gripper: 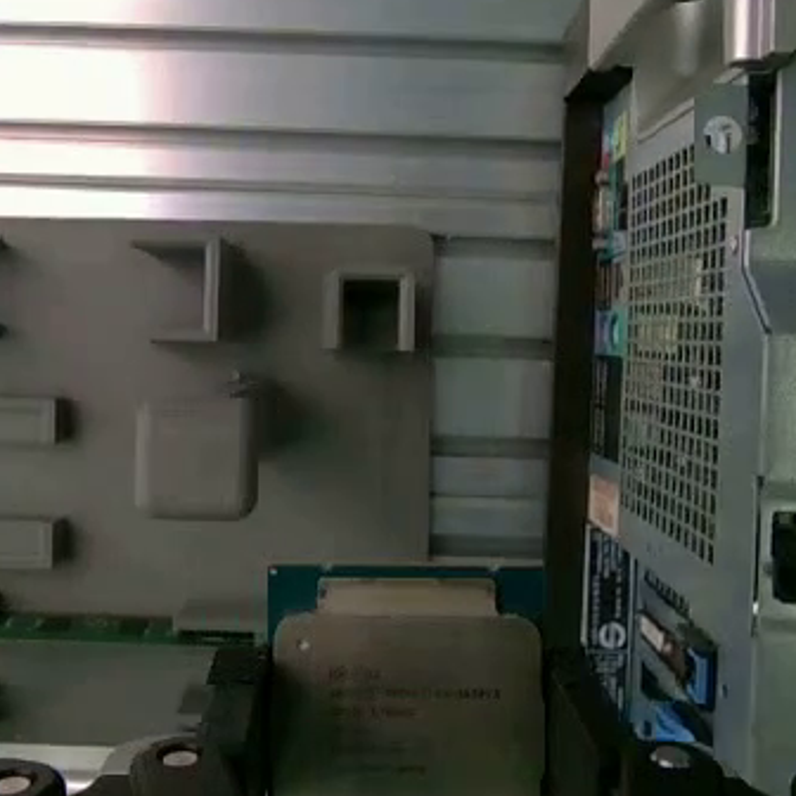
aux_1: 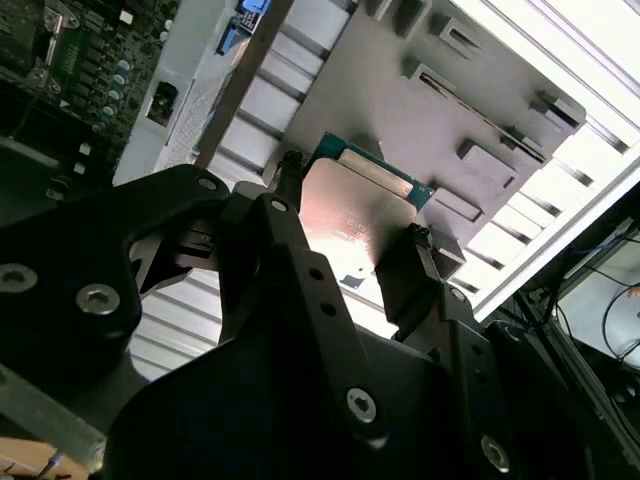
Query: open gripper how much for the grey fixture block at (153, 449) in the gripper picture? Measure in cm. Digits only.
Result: 3.0
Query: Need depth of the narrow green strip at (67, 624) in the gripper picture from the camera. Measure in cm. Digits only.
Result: 36.0
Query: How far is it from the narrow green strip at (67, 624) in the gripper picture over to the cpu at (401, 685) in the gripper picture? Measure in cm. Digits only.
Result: 24.9
